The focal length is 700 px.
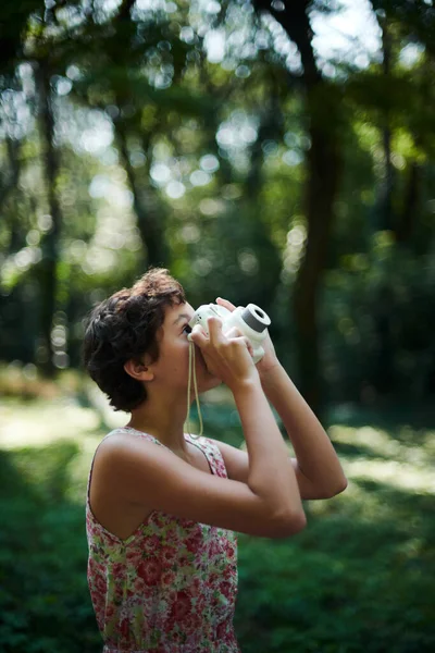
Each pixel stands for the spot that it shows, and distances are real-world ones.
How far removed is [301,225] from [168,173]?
18.0 ft

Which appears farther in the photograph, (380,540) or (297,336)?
(297,336)

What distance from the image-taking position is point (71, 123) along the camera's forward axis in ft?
23.2

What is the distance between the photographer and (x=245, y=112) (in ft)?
28.3

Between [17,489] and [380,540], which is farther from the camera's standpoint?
[17,489]

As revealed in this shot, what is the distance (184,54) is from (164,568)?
11.9ft

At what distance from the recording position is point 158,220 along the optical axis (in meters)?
14.1

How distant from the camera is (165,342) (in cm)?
179

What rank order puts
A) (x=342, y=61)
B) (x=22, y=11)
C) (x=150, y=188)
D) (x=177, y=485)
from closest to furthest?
1. (x=177, y=485)
2. (x=22, y=11)
3. (x=342, y=61)
4. (x=150, y=188)

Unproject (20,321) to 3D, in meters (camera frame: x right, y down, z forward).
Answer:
(-5.30, -0.13, 18.70)

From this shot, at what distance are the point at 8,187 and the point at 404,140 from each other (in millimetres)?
4561

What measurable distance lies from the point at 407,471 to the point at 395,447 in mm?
1521

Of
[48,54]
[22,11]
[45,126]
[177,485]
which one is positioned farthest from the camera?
[45,126]

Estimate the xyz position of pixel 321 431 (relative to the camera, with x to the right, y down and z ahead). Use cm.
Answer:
(29, 29, 193)

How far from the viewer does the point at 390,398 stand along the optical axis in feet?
42.6

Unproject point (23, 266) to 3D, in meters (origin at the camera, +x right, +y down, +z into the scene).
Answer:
(-2.99, -0.93, 10.75)

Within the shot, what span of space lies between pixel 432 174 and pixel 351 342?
3.92m

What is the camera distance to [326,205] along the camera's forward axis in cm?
744

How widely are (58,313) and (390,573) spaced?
45.2 ft

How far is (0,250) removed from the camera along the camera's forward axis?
30.9 feet

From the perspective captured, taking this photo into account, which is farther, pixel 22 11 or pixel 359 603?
pixel 359 603

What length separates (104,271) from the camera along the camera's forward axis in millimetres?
24125

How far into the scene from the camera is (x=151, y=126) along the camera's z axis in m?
7.14
